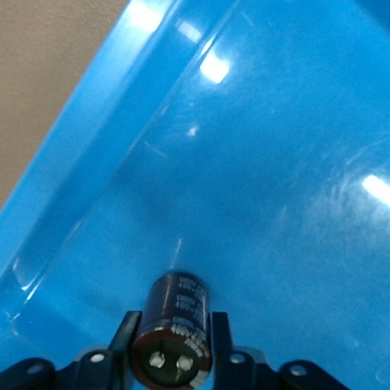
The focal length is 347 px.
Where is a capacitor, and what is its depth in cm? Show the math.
Pixel: (171, 344)
Opposite edges: (135, 336), (206, 330)
Size in pixels = √((206 − 135)² + (336 − 330)²) = 71 px
Actual size ≈ 2.7 cm
Depth = focal length × actual size / size in pixels = 347 × 2.7 / 71 = 13.2 cm
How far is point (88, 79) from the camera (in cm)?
11.3
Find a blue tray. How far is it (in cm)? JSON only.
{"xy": [44, 219], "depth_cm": 13.4}
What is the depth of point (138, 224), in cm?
15.9
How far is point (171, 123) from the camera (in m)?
0.145
